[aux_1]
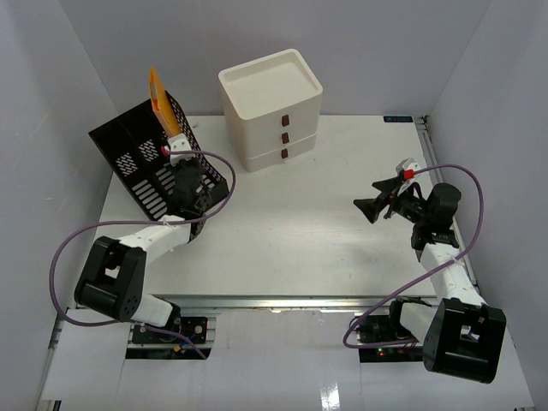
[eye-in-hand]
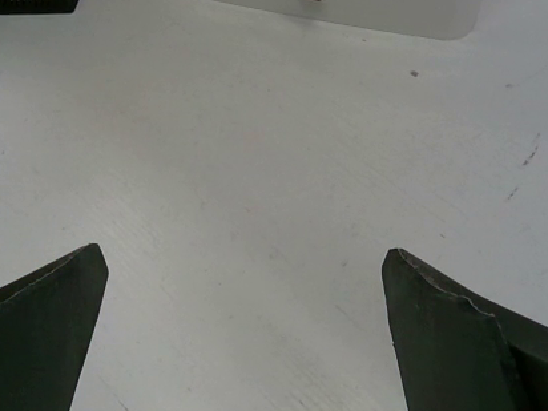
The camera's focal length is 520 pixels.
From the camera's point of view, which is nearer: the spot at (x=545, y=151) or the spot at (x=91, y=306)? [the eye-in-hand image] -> spot at (x=91, y=306)
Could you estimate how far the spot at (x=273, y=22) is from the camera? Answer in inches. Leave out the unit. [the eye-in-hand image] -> 18.4
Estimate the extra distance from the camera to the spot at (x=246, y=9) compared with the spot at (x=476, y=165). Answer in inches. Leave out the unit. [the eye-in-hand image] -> 4.1
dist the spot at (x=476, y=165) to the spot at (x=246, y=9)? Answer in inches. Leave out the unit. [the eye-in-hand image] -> 9.9
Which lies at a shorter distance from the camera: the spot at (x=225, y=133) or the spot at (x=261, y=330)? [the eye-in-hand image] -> spot at (x=261, y=330)
